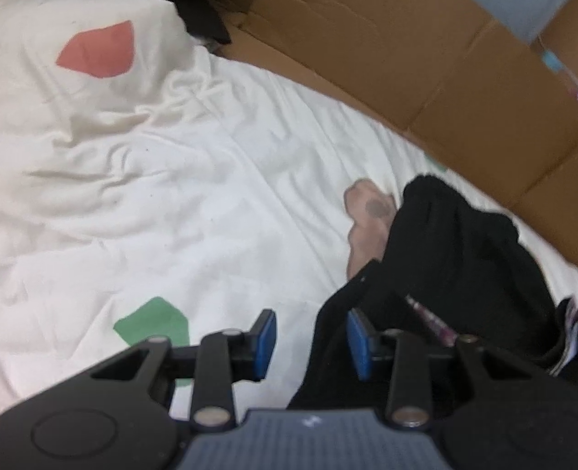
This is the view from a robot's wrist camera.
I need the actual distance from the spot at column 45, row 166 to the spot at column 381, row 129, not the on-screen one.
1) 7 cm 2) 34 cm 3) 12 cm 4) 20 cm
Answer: 2) 34 cm
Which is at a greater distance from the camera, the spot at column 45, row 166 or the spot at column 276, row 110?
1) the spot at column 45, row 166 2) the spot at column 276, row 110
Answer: 2) the spot at column 276, row 110
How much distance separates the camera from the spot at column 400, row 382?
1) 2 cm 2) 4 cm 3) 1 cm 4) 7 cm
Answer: 4) 7 cm
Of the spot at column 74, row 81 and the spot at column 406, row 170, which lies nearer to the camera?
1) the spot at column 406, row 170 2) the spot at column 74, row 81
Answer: 2) the spot at column 74, row 81
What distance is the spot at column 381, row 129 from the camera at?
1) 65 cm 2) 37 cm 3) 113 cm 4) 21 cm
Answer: 2) 37 cm
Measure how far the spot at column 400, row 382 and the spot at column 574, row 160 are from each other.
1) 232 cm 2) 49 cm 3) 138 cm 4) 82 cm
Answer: 2) 49 cm
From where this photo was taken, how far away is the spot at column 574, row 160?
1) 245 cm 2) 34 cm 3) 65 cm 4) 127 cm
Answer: 2) 34 cm
